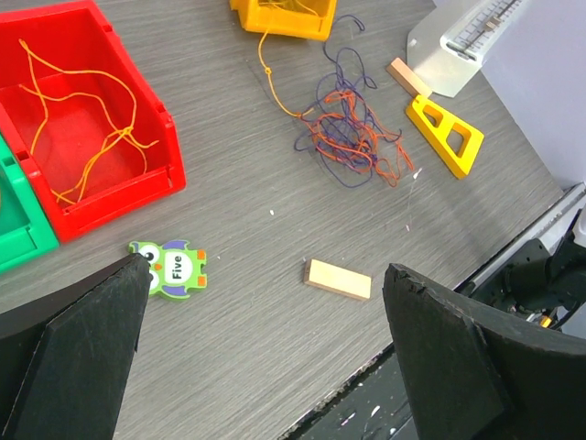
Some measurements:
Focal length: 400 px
The depth of point column 292, row 178 is 464 millimetres.
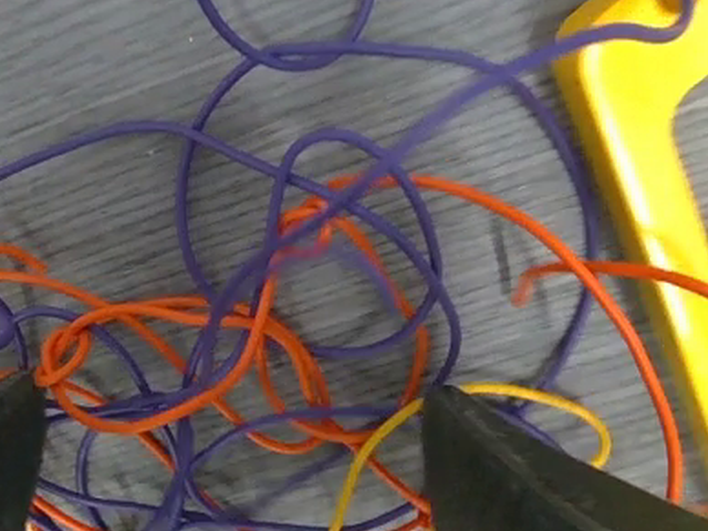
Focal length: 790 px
The depth of point column 292, row 292 is 152 millimetres.
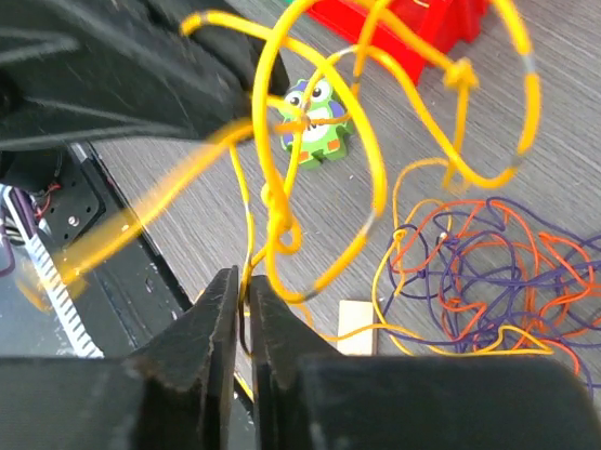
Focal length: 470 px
The depth of point column 60, row 314 is 461 millimetres.
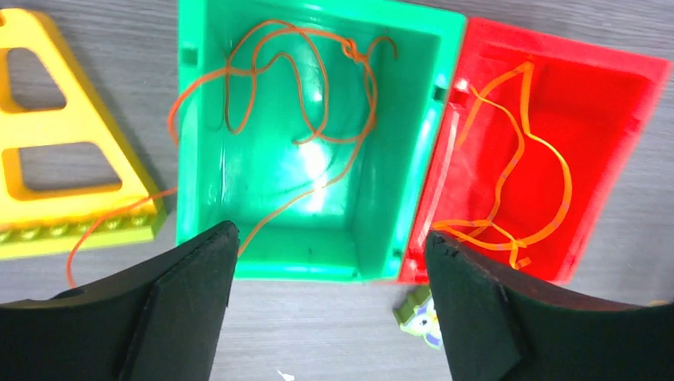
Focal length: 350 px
The depth of point column 227, row 287 is 134 millimetres.
